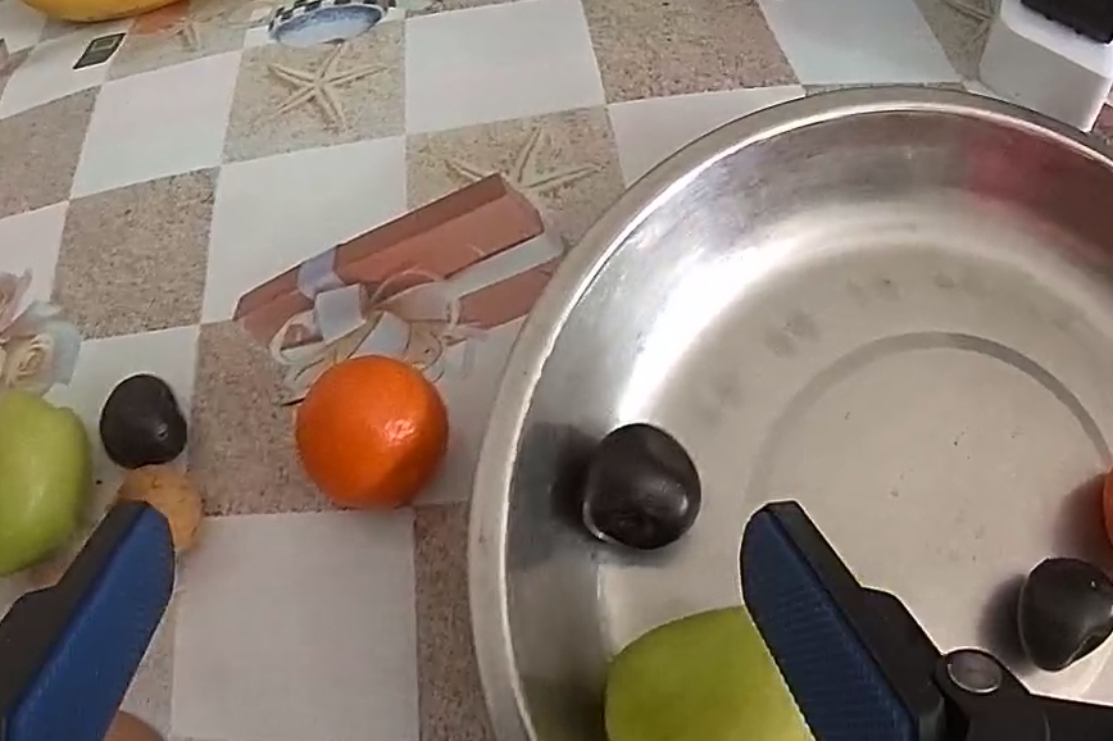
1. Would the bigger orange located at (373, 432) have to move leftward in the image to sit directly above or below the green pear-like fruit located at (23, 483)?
yes
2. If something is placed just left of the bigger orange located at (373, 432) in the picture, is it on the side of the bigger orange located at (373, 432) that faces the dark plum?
yes
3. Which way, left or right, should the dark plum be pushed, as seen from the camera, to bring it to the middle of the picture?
right
